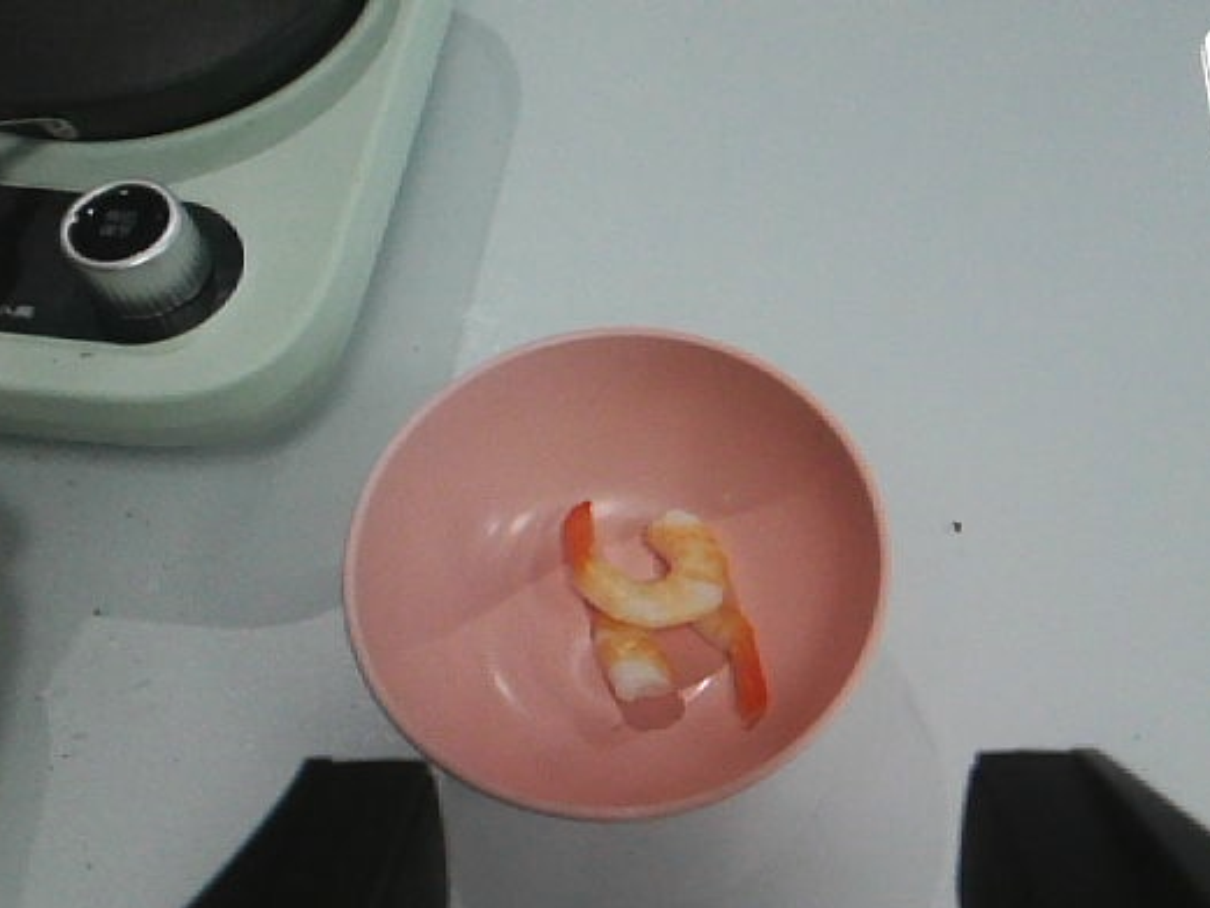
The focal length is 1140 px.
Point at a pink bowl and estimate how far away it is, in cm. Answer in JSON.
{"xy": [642, 423], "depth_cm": 33.1}
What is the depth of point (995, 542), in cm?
35.0
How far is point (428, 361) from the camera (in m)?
0.383
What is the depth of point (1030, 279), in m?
0.398
